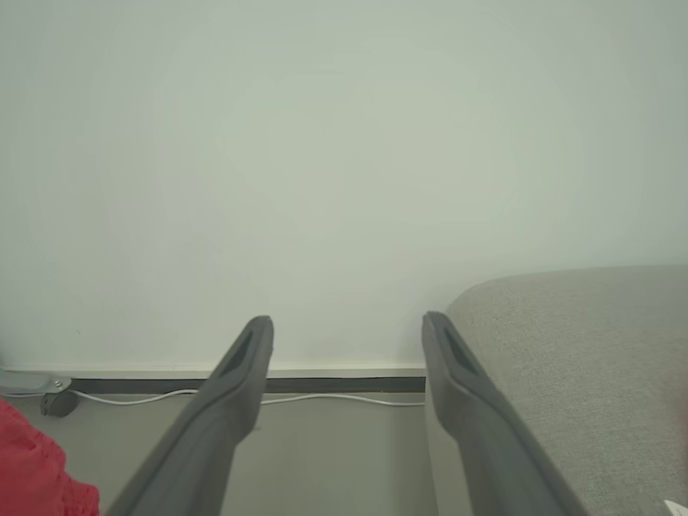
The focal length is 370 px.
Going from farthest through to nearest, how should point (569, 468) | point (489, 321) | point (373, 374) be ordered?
1. point (373, 374)
2. point (489, 321)
3. point (569, 468)

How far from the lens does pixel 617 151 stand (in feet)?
1.737

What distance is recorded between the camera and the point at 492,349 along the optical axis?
35.5 centimetres

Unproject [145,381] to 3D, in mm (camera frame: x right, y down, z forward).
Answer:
(-443, 273, 795)

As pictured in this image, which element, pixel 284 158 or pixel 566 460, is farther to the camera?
pixel 284 158

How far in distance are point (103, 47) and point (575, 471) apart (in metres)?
0.699

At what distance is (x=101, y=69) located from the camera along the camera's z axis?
1.724ft

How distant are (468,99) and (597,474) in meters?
0.455

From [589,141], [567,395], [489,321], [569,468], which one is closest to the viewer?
[569,468]

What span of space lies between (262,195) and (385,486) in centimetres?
51.3

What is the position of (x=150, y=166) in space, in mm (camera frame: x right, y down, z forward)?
(-300, -142, 582)

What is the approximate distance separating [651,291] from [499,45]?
1.121ft

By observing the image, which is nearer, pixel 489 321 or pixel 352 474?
pixel 489 321

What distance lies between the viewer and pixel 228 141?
56.0 cm

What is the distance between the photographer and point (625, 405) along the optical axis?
255 mm

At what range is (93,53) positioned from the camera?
1.693ft

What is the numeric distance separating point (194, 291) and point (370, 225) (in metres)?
0.350

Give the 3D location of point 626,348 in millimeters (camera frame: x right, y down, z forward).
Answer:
(237, 76, 303)

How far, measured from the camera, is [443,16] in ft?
1.557

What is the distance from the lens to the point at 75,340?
760 mm

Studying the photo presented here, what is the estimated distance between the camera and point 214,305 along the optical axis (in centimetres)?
69.7

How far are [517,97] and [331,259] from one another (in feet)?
1.169

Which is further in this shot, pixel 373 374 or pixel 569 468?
pixel 373 374
